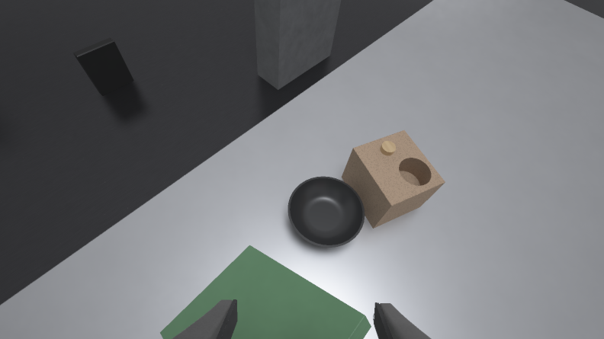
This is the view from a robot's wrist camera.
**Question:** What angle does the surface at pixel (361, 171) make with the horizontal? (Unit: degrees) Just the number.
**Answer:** 90

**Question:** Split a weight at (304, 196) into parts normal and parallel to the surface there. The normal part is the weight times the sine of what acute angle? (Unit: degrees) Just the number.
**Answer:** 46

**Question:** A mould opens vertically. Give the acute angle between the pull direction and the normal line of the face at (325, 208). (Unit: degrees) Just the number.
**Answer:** 0

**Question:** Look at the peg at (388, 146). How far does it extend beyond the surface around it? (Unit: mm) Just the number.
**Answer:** 8

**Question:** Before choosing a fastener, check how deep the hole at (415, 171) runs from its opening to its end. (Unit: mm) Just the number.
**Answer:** 34

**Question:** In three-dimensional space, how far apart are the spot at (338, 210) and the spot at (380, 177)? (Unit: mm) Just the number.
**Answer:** 87

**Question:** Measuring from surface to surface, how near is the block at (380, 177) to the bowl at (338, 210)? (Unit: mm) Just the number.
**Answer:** 5

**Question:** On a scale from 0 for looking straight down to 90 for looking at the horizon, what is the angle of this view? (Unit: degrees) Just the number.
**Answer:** 33

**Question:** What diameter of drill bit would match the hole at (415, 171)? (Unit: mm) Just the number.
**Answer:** 45

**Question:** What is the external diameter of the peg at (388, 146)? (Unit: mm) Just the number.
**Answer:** 20

